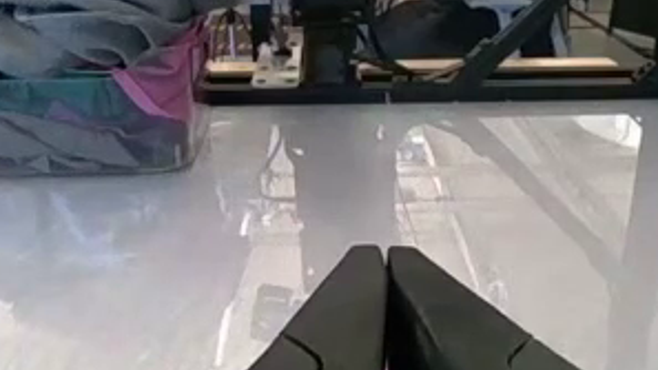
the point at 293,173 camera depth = 598 mm
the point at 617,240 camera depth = 484 mm
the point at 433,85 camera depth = 749 mm
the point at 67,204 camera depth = 556 mm
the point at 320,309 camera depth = 83 mm
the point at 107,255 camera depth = 482 mm
